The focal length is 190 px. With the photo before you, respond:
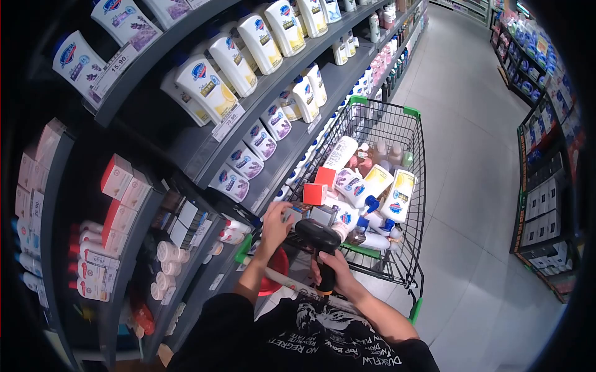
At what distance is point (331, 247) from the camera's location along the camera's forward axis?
0.347 metres

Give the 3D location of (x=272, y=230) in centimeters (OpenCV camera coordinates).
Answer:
(-6.5, 10.4, 45.9)

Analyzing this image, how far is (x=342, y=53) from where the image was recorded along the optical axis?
83.0cm

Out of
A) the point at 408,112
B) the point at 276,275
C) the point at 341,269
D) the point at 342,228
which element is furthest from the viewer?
the point at 408,112

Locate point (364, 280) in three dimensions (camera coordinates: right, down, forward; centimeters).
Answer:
(46.6, 65.6, 118.6)

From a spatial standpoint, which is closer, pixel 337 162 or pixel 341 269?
pixel 341 269

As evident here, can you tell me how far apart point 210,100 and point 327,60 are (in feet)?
2.643

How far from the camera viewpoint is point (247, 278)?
39.9 centimetres

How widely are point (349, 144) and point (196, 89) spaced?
0.609 meters

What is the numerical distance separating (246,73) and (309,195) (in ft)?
1.444

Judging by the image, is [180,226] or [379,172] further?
[379,172]

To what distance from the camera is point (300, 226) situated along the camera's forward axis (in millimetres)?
394

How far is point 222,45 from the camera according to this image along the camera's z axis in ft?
1.095

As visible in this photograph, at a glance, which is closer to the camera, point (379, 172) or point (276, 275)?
point (276, 275)

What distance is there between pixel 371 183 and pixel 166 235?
28.93 inches

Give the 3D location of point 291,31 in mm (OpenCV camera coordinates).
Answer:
(-22, -479, 435)

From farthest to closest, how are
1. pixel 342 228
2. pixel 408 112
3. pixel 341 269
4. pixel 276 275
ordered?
1. pixel 408 112
2. pixel 342 228
3. pixel 276 275
4. pixel 341 269

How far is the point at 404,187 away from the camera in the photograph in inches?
24.82

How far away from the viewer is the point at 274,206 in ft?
1.628

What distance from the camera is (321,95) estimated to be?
0.764m

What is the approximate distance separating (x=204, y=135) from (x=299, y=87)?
0.381 metres

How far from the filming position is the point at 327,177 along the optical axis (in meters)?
0.693

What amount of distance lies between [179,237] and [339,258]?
453mm
